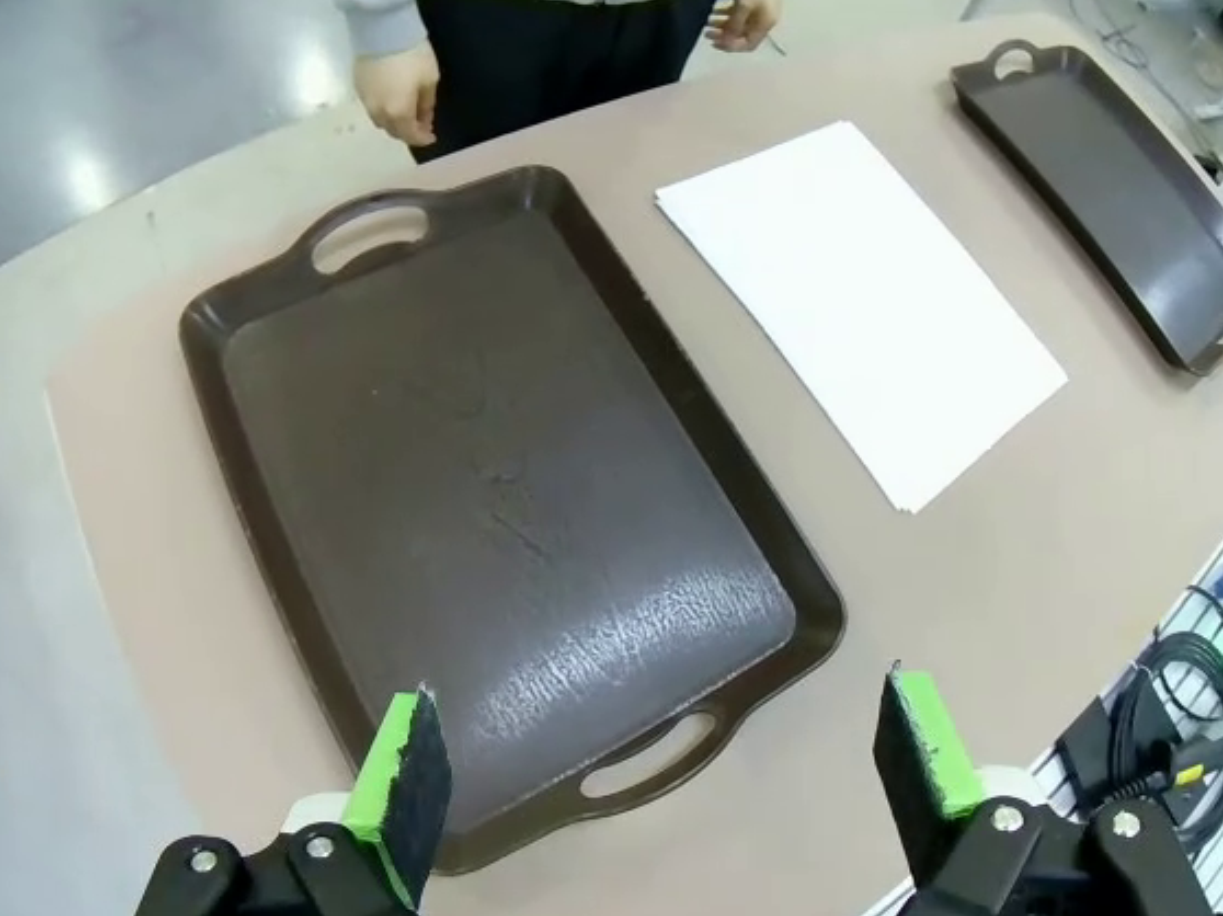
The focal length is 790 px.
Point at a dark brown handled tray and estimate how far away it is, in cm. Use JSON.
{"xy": [500, 498], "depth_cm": 46.5}
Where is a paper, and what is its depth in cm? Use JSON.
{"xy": [895, 329], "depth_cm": 57.2}
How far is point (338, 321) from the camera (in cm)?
49.0
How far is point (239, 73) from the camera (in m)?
1.691
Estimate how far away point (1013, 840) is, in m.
0.082
